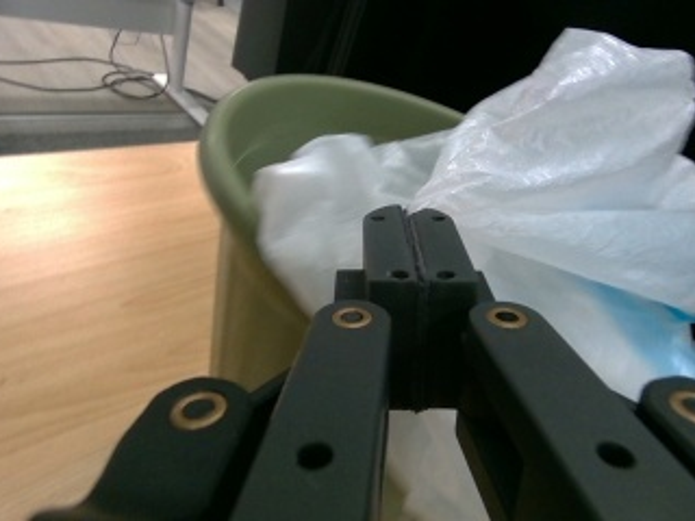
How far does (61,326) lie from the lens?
32.2cm

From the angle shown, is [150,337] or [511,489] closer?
[511,489]

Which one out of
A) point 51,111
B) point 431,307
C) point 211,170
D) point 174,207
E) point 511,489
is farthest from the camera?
point 51,111

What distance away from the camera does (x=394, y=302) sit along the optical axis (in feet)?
0.279

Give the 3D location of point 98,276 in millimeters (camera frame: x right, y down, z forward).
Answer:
(-187, 12, 365)

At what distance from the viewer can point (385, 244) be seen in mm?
96

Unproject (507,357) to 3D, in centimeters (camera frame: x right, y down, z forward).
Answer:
(2.2, 1.4, 6.5)

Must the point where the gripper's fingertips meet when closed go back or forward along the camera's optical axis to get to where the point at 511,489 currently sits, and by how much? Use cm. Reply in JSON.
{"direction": "back", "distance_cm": 4.3}

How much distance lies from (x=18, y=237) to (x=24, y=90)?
5.660 ft

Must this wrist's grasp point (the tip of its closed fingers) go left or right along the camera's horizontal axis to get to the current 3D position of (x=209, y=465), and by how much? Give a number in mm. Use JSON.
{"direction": "left", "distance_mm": 27}

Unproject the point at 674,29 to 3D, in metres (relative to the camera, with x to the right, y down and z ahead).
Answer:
(0.686, -0.486, 0.941)

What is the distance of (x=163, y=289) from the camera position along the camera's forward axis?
0.375 metres

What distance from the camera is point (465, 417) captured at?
81 millimetres

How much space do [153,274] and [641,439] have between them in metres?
0.383

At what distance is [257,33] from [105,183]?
1.759 meters

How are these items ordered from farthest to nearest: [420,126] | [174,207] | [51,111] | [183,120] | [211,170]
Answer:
[183,120] > [51,111] > [174,207] > [420,126] > [211,170]

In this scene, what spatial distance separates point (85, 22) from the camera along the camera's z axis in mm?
1704

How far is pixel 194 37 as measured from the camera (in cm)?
267.5

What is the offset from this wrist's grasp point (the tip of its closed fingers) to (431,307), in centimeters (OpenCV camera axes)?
(0.4, 1.3, -2.2)

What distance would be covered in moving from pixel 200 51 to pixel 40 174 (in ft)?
7.912

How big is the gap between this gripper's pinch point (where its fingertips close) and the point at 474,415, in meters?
0.043

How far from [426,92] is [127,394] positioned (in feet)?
4.592

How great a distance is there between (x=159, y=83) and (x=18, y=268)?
6.468 feet

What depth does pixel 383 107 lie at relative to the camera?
291mm

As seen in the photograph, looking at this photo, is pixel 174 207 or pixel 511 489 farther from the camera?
pixel 174 207

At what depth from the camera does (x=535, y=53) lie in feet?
3.865
